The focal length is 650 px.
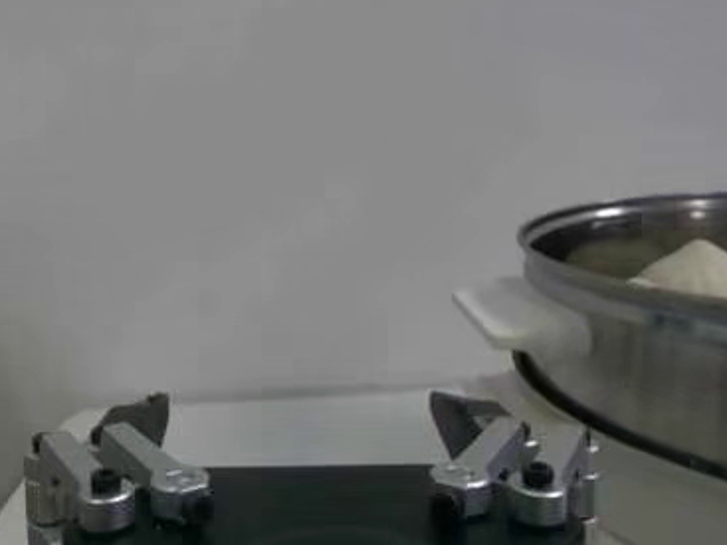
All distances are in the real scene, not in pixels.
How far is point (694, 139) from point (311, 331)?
1.381 feet

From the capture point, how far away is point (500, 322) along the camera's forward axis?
0.326m

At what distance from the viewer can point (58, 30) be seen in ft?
1.940

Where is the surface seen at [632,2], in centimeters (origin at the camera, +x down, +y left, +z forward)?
(-25.2, -24.8, 63.9)

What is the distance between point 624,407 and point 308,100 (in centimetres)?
43.5

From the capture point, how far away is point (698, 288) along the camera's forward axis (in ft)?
1.389

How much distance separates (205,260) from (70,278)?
14.6 centimetres

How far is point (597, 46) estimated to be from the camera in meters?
0.646

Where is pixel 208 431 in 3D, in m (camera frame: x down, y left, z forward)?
(0.156, 0.153, 0.629)

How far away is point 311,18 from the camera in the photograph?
61.2 centimetres

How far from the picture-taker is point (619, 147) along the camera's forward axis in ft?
2.210

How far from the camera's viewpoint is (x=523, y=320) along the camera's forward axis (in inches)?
12.71

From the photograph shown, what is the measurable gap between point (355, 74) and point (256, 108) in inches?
3.99

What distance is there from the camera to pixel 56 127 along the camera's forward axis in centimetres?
61.4

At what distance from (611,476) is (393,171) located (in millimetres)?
403

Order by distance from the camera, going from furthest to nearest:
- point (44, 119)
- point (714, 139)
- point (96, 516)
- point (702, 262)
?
1. point (714, 139)
2. point (44, 119)
3. point (702, 262)
4. point (96, 516)

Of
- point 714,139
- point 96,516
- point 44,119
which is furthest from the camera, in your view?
point 714,139

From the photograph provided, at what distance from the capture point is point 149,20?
59.8cm

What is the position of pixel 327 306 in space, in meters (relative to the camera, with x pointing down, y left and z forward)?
(0.035, 0.040, 0.687)

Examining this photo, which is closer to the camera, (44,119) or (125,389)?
(44,119)

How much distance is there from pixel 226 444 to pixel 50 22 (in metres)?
0.442

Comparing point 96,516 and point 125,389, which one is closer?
point 96,516

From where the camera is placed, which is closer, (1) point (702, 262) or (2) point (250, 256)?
(1) point (702, 262)
